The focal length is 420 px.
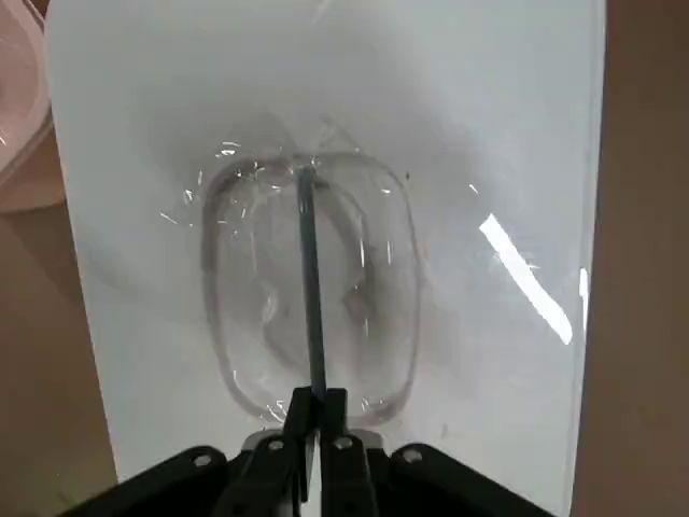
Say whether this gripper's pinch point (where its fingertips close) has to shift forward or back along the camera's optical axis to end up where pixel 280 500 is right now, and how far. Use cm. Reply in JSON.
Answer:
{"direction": "back", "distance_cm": 6.7}

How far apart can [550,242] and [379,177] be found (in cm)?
7.8

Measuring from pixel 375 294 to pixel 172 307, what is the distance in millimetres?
85

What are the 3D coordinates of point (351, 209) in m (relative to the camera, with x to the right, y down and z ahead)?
(0.002, -0.020, 0.166)

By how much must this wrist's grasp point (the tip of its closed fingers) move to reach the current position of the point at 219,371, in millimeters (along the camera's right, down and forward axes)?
(-46, -7, 22)

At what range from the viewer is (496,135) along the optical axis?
163mm

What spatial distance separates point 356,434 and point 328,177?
96mm

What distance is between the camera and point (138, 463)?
184 millimetres

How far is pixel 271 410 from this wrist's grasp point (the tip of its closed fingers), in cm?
3.3

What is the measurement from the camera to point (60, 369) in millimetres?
430

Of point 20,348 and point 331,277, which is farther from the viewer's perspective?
point 20,348

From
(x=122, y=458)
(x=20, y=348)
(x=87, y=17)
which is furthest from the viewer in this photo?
(x=20, y=348)

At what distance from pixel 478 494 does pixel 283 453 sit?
47 millimetres

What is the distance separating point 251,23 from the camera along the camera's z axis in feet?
0.497

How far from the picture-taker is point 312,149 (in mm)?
164

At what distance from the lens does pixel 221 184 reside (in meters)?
0.167

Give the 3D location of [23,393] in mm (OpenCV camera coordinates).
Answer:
(-338, 140, 433)

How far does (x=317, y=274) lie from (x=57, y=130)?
11.5cm

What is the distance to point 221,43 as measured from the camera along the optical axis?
0.153 metres

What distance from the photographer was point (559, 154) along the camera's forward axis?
0.170 m

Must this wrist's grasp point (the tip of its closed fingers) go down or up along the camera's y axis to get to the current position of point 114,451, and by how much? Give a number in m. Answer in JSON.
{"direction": "down", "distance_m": 0.030}

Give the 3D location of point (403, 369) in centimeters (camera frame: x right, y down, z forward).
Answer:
(2.4, 4.6, 17.4)

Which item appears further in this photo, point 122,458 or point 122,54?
point 122,458

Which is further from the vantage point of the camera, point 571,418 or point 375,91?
point 571,418

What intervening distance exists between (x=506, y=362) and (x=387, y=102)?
117mm

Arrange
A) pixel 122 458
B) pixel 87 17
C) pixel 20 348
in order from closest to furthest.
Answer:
pixel 87 17
pixel 122 458
pixel 20 348

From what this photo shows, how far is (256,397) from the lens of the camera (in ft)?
0.581
